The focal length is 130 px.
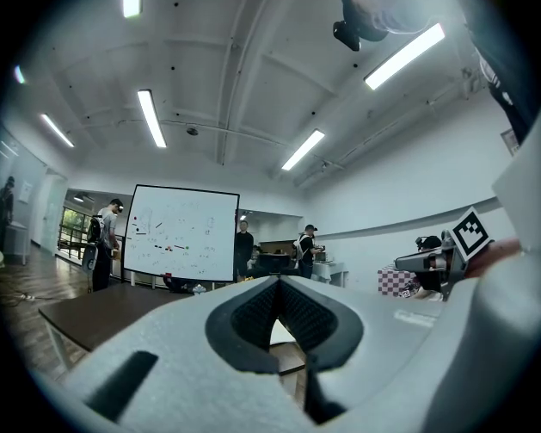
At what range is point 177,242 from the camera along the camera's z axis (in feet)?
3.549

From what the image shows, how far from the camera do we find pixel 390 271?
139.5cm

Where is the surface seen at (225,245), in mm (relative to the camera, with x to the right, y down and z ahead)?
(-435, 285, 1213)

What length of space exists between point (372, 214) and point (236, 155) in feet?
11.661

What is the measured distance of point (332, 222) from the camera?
314.8 cm

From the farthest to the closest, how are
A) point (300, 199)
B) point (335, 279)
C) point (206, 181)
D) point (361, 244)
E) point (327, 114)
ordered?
point (300, 199)
point (206, 181)
point (335, 279)
point (361, 244)
point (327, 114)

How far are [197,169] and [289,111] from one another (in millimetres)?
2677

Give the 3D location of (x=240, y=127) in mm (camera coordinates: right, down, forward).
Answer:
(-645, -1862, 2379)

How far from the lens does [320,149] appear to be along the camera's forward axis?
2696mm

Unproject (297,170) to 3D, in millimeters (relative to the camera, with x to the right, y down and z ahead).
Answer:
(790, -1387, 3678)

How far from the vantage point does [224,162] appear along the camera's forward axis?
3.348m

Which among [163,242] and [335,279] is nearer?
[163,242]

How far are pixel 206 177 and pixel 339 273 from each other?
13.589 ft

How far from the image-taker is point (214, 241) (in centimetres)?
119.1

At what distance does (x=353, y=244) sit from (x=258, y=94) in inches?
138.02

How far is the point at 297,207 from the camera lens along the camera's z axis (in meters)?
4.054

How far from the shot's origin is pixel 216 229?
3.996 ft

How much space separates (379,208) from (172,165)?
496.9 centimetres

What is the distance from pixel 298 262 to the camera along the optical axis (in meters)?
2.512

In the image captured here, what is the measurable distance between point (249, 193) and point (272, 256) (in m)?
2.758

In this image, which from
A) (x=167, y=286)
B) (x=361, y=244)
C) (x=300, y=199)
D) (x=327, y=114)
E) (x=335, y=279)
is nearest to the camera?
(x=327, y=114)

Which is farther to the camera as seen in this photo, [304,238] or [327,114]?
[304,238]

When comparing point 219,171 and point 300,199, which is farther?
point 300,199
